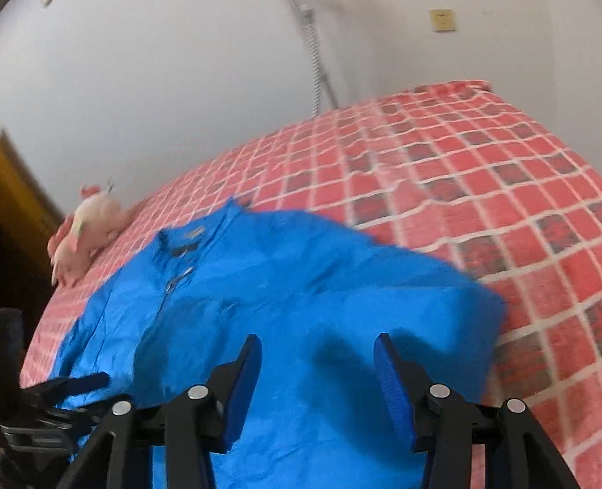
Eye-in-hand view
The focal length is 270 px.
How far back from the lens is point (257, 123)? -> ~98.9 cm
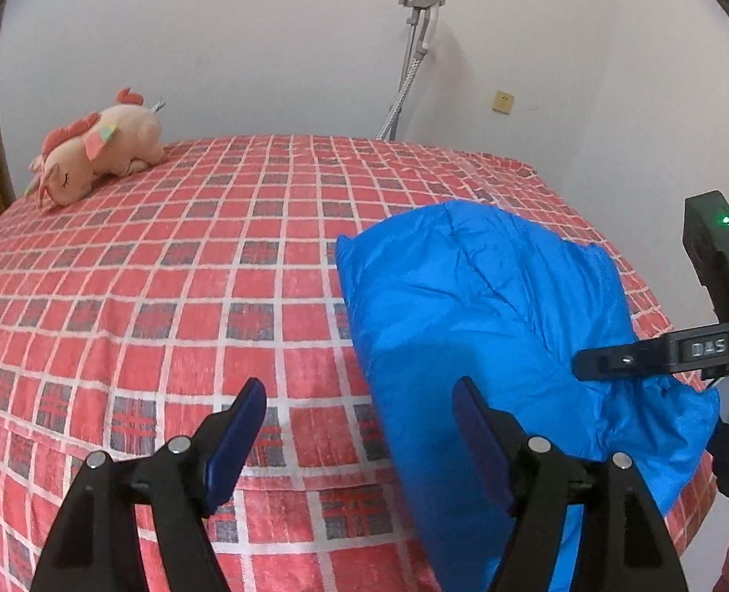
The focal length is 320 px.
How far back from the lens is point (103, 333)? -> ~21.5 cm
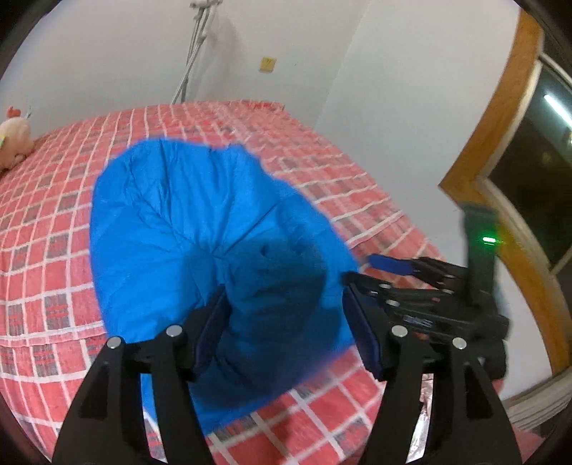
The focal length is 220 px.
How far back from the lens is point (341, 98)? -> ~128.1 cm
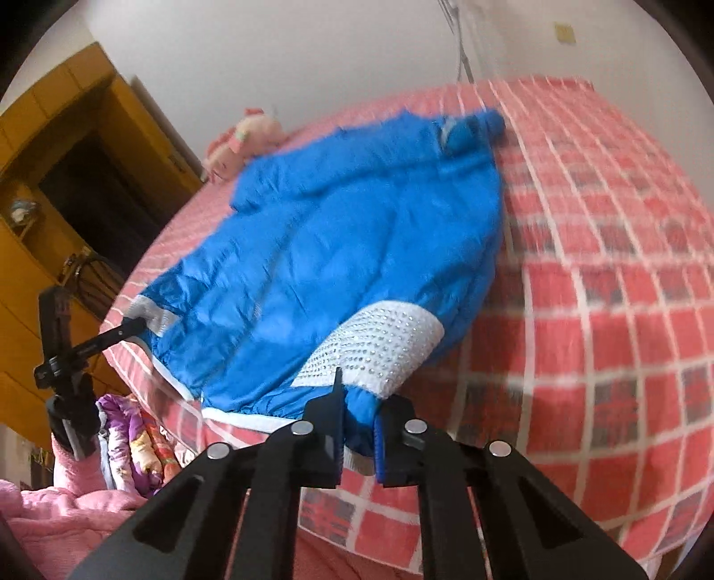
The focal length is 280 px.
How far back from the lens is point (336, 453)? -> ~6.7 cm
